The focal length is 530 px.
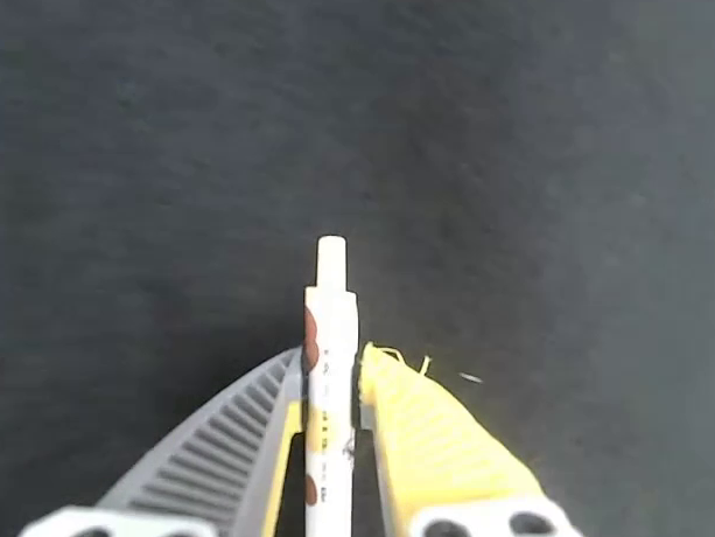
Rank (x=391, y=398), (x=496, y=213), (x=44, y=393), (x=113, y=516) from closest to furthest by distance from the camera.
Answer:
(x=113, y=516)
(x=391, y=398)
(x=44, y=393)
(x=496, y=213)

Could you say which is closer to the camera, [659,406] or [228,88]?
[228,88]

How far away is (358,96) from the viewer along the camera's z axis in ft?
0.570

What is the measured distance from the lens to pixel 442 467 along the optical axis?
3.50 inches

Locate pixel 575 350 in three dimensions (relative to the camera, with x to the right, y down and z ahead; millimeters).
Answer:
(90, 34, 222)

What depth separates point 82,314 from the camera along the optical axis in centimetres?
15.2

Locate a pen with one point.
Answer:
[333, 290]

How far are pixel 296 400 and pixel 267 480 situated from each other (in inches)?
1.03

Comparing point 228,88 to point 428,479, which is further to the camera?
point 228,88

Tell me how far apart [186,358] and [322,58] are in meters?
0.104

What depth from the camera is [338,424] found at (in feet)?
0.399

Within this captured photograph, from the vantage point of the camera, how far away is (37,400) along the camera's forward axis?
0.493 feet

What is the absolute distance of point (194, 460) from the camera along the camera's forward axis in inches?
3.50

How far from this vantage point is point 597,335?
0.742 feet

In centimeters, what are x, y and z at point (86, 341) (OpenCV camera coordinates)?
(-7.9, 2.1, 15.3)

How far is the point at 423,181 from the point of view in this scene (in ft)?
0.614

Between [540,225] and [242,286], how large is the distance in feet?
0.386

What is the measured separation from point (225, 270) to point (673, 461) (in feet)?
0.736
